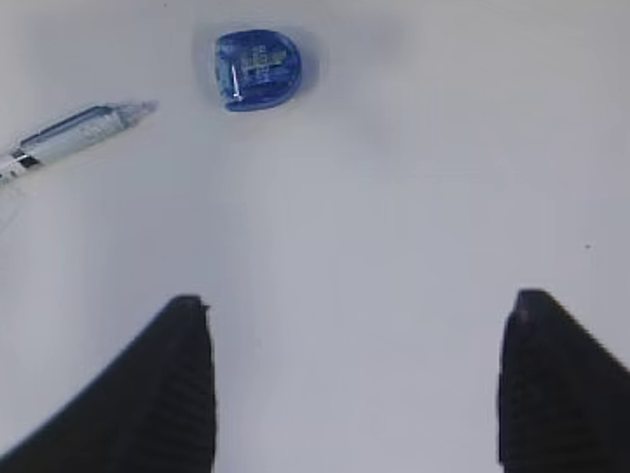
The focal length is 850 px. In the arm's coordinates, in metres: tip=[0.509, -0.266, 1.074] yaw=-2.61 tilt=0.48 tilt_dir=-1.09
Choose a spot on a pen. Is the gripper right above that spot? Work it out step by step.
Pen: at (100, 123)
Where the gripper would land: (324, 222)
Offset right in the image ≈ -0.104 m
Offset up in the image ≈ 0.047 m
Image right, in the arm's axes = (cos(yaw), sin(yaw)) = (cos(-2.61), sin(-2.61)) = (-0.862, -0.507)
Image up, in the arm's axes = (-sin(yaw), cos(yaw)) = (0.507, -0.862)
Move = offset right × image right + offset up × image up = -0.104 × (-0.862, -0.507) + 0.047 × (0.507, -0.862) = (0.113, 0.012) m
Goal = tip + move = (0.509, -0.266) + (0.113, 0.012) = (0.622, -0.254) m
Distance to move = √(0.113² + 0.012²) = 0.114 m
Lined up (within 0.02 m)? 0.114 ≥ 0.02, so no
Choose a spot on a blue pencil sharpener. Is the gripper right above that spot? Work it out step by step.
Blue pencil sharpener: at (259, 67)
Where the gripper would land: (324, 222)
Offset right in the image ≈ -0.031 m
Offset up in the image ≈ 0.074 m
Image right, in the arm's axes = (cos(yaw), sin(yaw)) = (cos(-2.61), sin(-2.61)) = (-0.862, -0.507)
Image up, in the arm's axes = (-sin(yaw), cos(yaw)) = (0.507, -0.862)
Move = offset right × image right + offset up × image up = -0.031 × (-0.862, -0.507) + 0.074 × (0.507, -0.862) = (0.064, -0.048) m
Goal = tip + move = (0.509, -0.266) + (0.064, -0.048) = (0.573, -0.314) m
Distance to move = √(0.064² + (-0.048)²) = 0.080 m
Lined up (within 0.02 m)? 0.080 ≥ 0.02, so no
